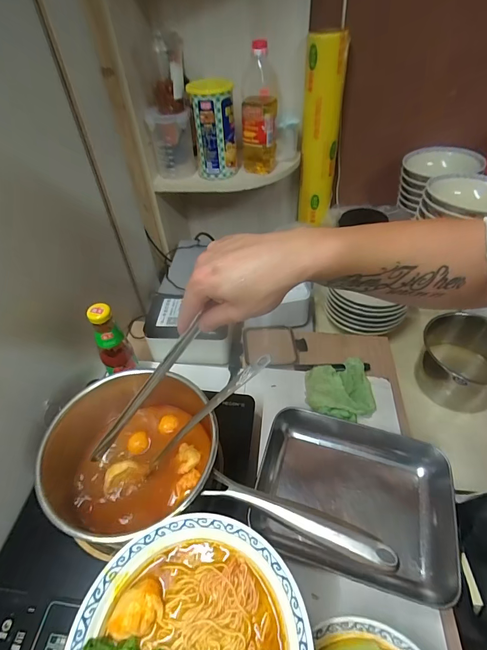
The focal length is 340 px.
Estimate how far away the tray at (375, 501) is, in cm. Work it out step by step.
Edge pixels: (257, 476), (458, 532)
Actual size ≈ 29.3 cm
Size in the image = sqrt((458 - 257)^2 + (532 - 476)^2) = 209 px
Depth = focal length * actual size / size in the image = 340 * 29.3 / 209 = 47.7 cm
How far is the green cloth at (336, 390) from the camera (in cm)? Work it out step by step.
Edge pixels: (305, 394), (373, 395)
Actual size ≈ 12.1 cm
Size in the image = sqrt((373 - 305)^2 + (395 - 394)^2) = 68 px
Depth = focal length * actual size / size in the image = 340 * 12.1 / 68 = 60.5 cm
